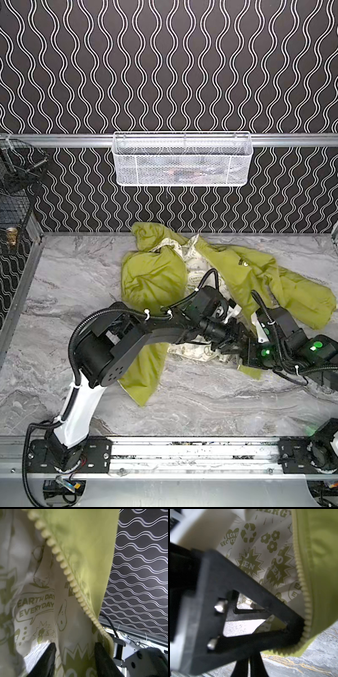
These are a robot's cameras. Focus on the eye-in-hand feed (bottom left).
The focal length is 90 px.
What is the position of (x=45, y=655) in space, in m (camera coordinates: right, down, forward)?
(-0.029, 0.044, 0.070)

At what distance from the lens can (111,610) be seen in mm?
618

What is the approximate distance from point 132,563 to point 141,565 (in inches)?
1.36

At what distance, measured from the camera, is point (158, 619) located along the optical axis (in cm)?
55.4

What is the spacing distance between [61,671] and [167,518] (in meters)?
0.504

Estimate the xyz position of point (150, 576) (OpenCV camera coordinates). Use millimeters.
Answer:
(301, -73, 453)

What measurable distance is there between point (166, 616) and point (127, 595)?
0.216 metres

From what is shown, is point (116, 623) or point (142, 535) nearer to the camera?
point (142, 535)

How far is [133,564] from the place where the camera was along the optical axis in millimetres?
448

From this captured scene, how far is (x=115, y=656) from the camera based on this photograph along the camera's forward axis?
29.8cm

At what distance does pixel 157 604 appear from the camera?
514 millimetres

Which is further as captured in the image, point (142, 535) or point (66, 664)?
point (142, 535)

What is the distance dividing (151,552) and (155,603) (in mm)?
245

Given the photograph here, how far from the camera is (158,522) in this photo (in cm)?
35.0

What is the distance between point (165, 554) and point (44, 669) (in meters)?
0.519

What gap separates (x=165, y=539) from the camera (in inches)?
14.61

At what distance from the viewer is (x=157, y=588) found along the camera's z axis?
47.4 centimetres

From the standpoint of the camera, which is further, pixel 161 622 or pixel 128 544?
pixel 161 622

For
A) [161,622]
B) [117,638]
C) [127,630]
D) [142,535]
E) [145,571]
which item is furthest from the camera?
[127,630]

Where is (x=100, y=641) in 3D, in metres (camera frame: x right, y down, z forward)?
(0.014, 0.040, 0.087)

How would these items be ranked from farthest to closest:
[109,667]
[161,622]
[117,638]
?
[161,622]
[117,638]
[109,667]

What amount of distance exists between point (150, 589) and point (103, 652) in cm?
50.9

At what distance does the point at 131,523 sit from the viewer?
370 millimetres
